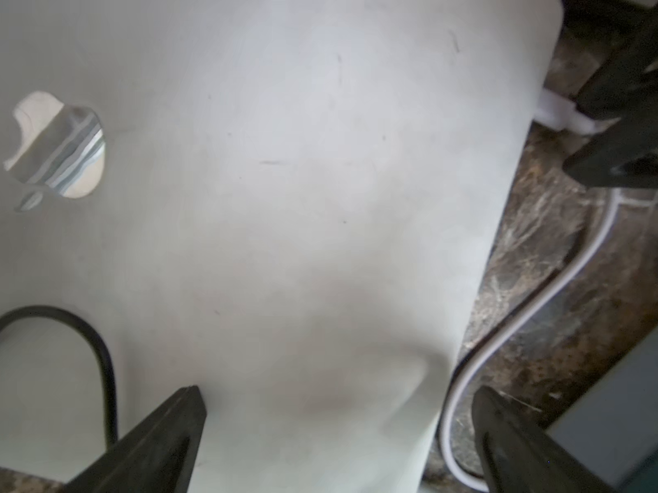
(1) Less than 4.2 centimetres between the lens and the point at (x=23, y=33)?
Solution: no
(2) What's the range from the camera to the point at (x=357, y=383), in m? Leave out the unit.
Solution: 0.101
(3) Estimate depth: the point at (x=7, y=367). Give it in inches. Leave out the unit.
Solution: 3.7
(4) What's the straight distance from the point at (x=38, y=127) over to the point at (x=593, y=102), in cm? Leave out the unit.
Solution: 19.7
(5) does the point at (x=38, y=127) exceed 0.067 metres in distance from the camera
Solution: yes
